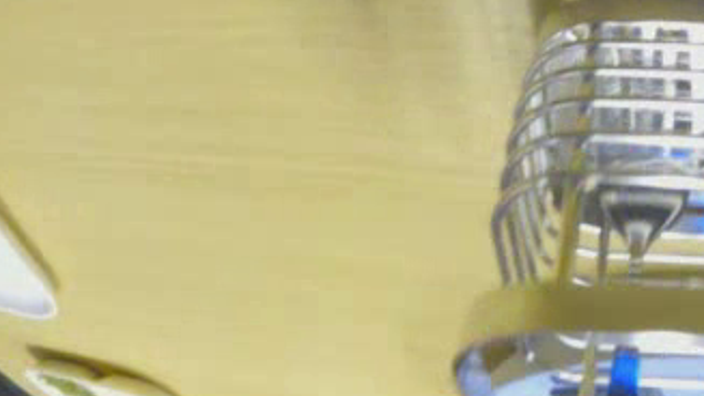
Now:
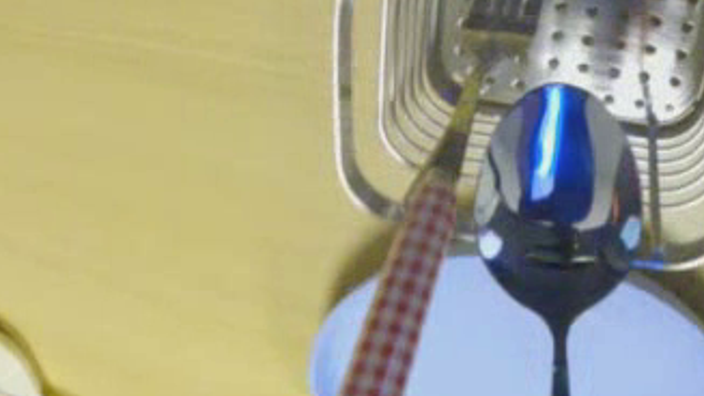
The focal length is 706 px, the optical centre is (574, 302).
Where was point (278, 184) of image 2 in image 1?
[395, 265]
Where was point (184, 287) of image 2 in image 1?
[318, 344]
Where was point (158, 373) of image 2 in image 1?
out of view
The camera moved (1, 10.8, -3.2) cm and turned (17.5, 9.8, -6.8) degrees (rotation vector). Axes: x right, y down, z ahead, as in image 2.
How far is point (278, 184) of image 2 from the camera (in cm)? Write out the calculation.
Match in image 1: (395, 265)
Lens distortion: too large to triangulate
Depth by eye ≈ 27.3 cm
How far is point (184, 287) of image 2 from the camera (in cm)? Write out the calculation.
Match in image 1: (318, 344)
Lens distortion: too large to triangulate
Depth by eye ≈ 31.5 cm
